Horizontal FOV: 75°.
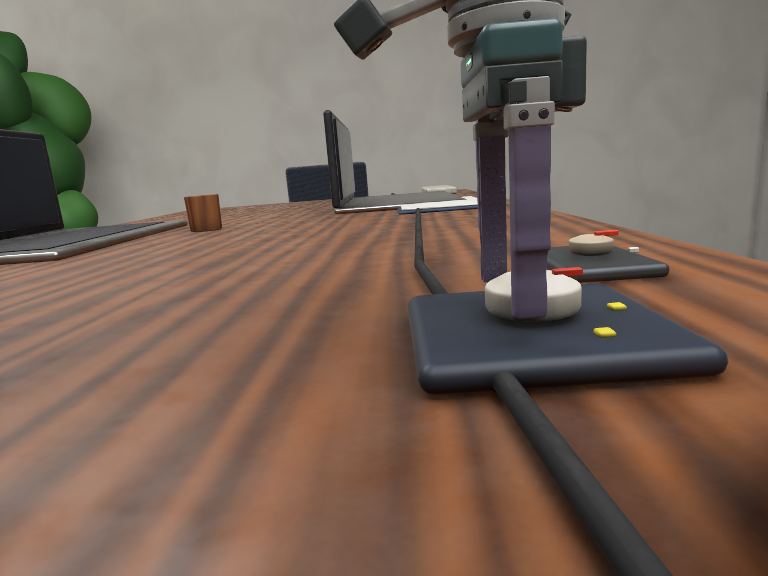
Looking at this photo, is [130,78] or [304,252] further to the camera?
[130,78]

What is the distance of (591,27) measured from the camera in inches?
131.59

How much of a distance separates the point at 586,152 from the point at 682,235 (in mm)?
956

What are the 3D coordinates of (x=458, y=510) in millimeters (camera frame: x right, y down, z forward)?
(26, 78, 174)

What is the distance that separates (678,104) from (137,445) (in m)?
4.092

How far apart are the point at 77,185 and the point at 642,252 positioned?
3.324m

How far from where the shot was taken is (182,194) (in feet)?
11.884

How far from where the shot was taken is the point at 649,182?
357.0 cm

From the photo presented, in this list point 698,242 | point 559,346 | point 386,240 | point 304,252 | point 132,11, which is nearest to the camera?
point 559,346

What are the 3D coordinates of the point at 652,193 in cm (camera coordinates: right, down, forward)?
(193.0, -67.9, 358.8)

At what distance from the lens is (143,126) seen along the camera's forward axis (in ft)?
11.537

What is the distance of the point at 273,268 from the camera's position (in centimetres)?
67.6

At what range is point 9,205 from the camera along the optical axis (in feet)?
4.276

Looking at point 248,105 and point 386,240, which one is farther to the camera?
point 248,105

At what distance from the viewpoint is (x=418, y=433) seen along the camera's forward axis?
0.744ft

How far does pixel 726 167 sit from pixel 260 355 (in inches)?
164.05

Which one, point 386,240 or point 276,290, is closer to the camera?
point 276,290

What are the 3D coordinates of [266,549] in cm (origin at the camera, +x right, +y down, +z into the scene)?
(-3.8, 8.5, 16.3)

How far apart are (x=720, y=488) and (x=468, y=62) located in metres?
0.238

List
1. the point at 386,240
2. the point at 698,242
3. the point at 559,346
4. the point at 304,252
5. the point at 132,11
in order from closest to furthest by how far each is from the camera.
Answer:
the point at 559,346, the point at 304,252, the point at 386,240, the point at 132,11, the point at 698,242

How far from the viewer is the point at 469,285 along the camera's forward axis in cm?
49.6

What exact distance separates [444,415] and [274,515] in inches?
3.73

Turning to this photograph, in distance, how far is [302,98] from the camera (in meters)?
3.463
